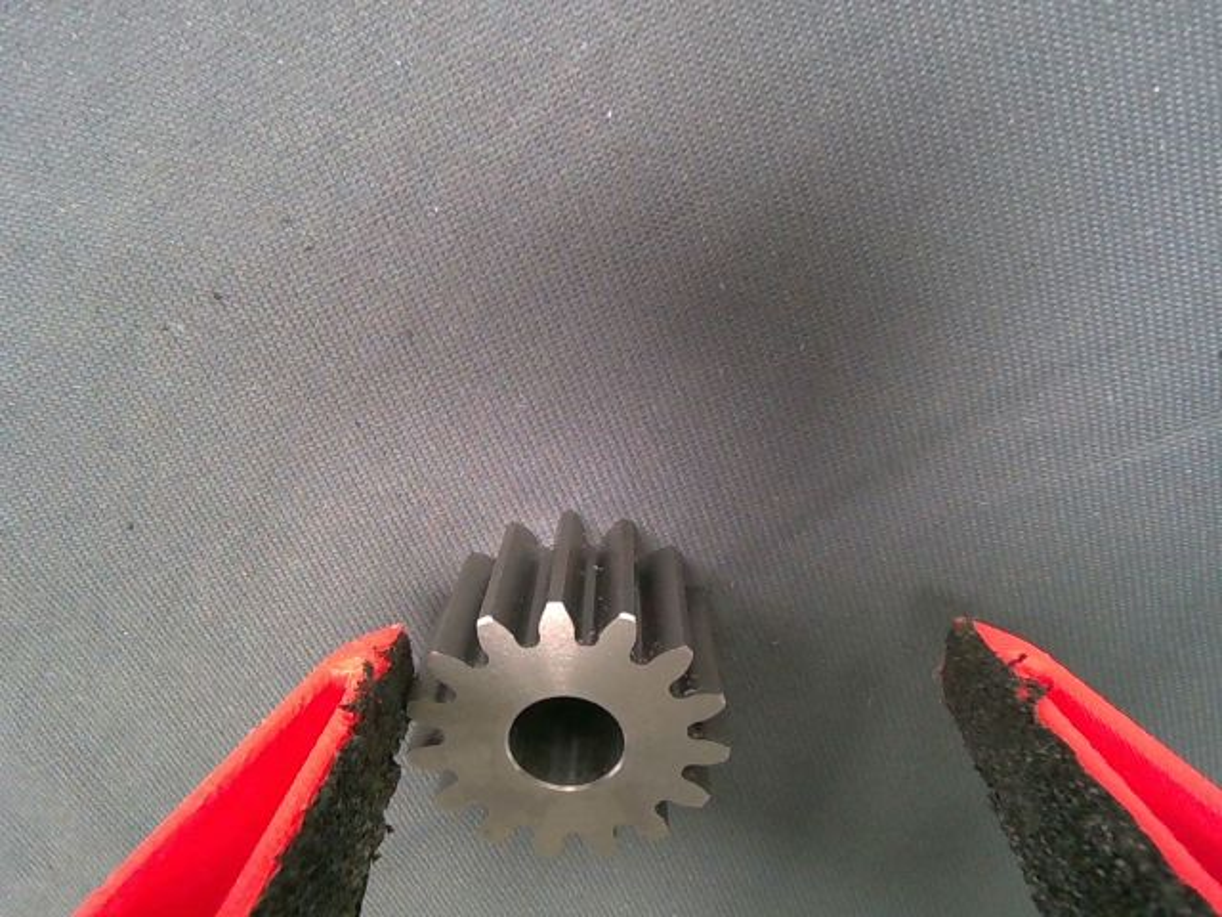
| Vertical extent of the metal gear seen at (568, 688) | 2.6cm |
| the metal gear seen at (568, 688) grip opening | 3.7cm |
